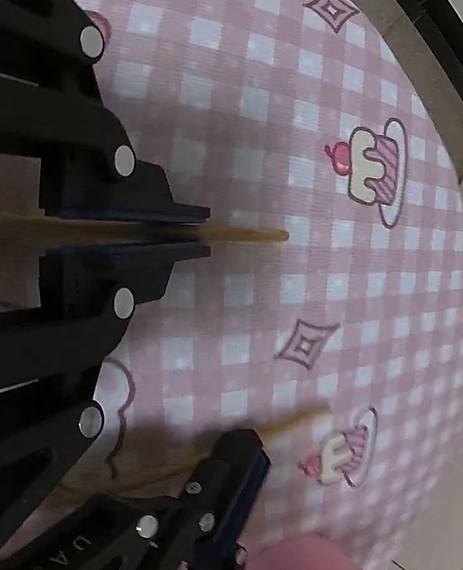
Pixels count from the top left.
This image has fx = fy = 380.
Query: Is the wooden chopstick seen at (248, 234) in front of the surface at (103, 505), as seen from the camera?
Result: no
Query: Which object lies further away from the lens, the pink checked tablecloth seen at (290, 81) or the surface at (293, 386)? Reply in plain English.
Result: That would be the surface at (293, 386).
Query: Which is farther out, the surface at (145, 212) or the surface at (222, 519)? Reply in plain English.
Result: Probably the surface at (222, 519).
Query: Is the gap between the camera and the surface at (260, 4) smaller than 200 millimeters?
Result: yes
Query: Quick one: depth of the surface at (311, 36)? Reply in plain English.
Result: It's 136 millimeters away.
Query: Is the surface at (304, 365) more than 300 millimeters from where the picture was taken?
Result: no
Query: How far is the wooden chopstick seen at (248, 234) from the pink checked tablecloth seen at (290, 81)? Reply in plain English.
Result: About 65 millimeters, straight-line.
